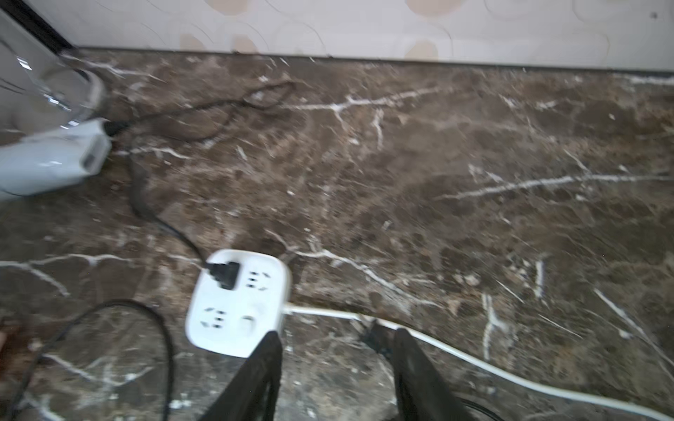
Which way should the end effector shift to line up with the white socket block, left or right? left
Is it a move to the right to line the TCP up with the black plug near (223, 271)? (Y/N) N
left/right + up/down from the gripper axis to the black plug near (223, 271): left by 0.125m and down by 0.084m
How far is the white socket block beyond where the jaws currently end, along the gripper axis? 0.110m
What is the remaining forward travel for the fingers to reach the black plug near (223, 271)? 0.140m
